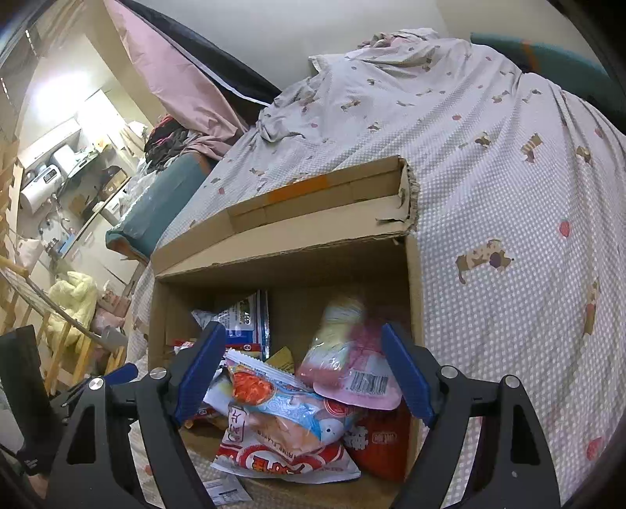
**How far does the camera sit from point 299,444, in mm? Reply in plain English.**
Seen from the camera, point 299,444 lies at a depth of 120 millimeters.

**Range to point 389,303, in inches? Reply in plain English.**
Along the camera's viewing axis, point 389,303 is 8.5 inches out.

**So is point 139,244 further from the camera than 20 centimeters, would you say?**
Yes.

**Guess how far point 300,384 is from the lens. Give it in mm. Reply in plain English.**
The estimated depth of point 300,384 from the camera is 154 millimeters.

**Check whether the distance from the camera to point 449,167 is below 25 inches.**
Yes.

